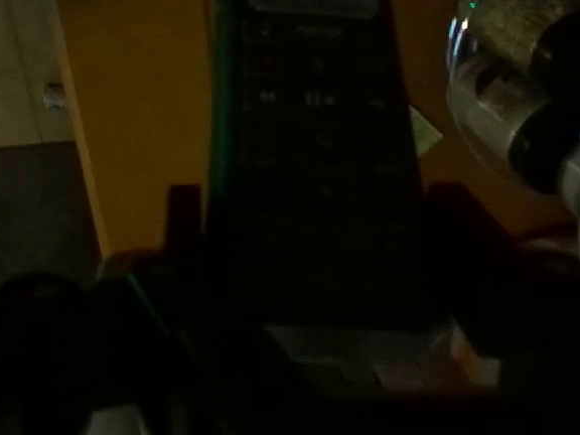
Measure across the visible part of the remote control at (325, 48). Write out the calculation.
Actual size: about 4.4 cm
Edges: (216, 64), (394, 39)
Size in the image = sqrt((394 - 216)^2 + (64 - 39)^2) = 180 px
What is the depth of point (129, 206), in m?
0.47
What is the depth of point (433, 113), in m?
0.46
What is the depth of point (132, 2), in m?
0.40
